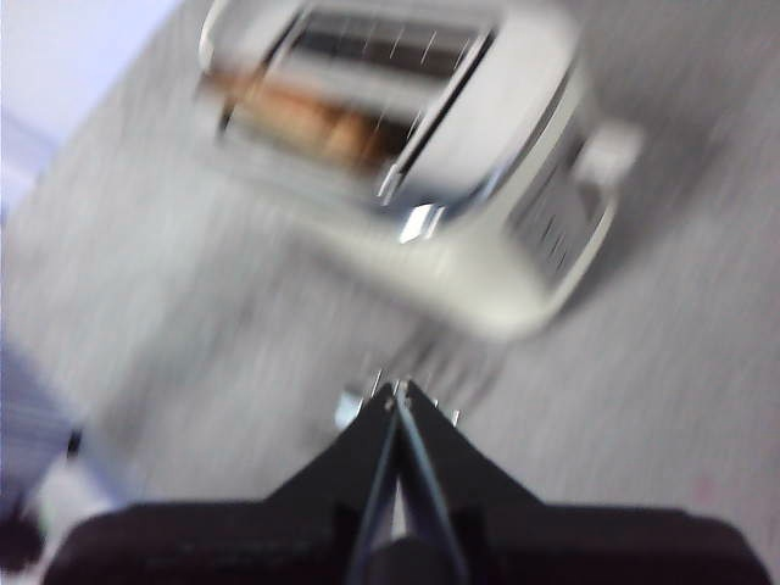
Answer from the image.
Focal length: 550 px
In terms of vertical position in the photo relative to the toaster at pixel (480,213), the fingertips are further down.
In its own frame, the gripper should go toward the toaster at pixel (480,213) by 0.038 metres right and 0.012 metres up.
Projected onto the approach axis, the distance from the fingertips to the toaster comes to 0.150 metres.
